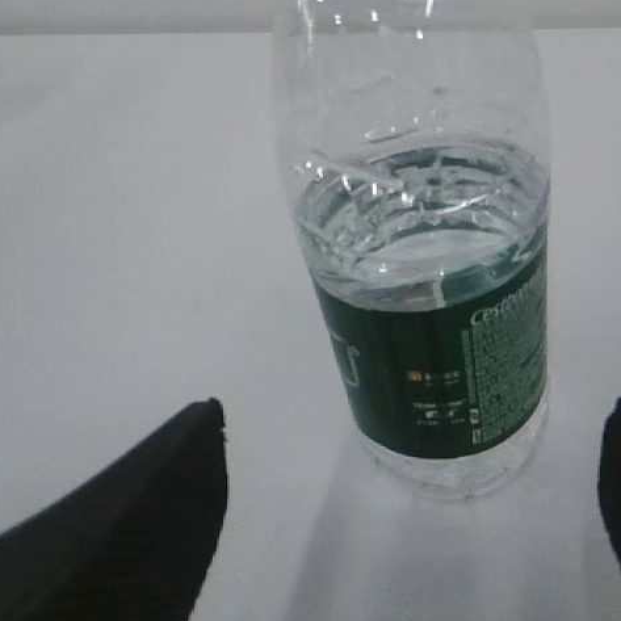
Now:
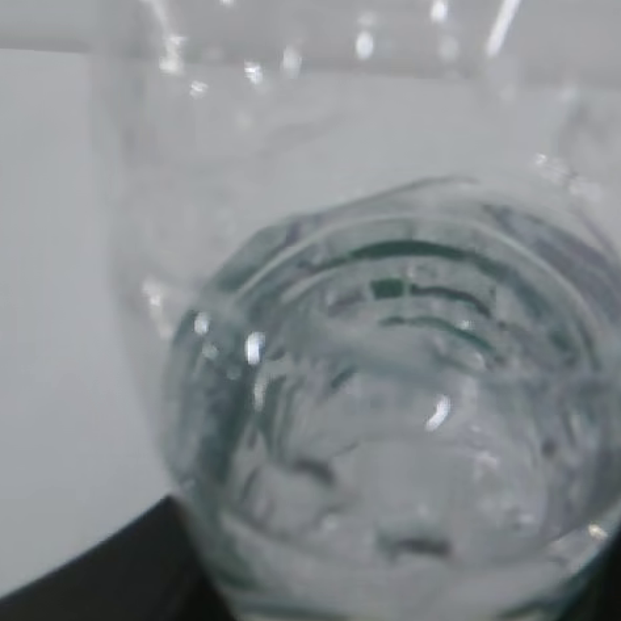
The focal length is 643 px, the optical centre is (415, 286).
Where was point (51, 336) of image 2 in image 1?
[151, 255]
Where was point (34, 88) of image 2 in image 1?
[96, 58]
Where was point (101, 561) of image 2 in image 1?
on the gripper
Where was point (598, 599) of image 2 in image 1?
on the gripper
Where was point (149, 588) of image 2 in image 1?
on the gripper
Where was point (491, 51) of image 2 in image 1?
out of view
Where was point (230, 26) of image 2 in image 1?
out of view
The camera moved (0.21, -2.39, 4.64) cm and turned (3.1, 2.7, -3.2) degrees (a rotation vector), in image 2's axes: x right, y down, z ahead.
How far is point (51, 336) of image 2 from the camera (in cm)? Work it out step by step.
Same point in image 1: (151, 255)
Lens distortion: small
With the camera's turn undone = (151, 255) rotated by (-3.1, -2.7, 3.2) degrees = (117, 274)
Parallax in x = 117 - 51 = 66 px
Pixels from centre = 117 - 415 = -298 px
Depth = (focal length * move right - pixels from centre * move ahead) / parallax = (643 * 0.21 - (-298) * 4.64) / 66 = (135.03 - (-1382.72)) / 66 = 1517.75 / 66 = 23.0 cm
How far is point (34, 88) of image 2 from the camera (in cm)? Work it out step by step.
Same point in image 1: (96, 58)
Lens distortion: small
With the camera's turn undone = (96, 58) rotated by (-3.1, -2.7, 3.2) degrees = (76, 73)
Parallax in x = 76 - 34 = 42 px
Pixels from centre = 76 - 415 = -339 px
Depth = (focal length * move right - pixels from centre * move ahead) / parallax = (643 * 0.21 - (-339) * 4.64) / 42 = (135.03 - (-1572.96)) / 42 = 1707.99 / 42 = 40.7 cm
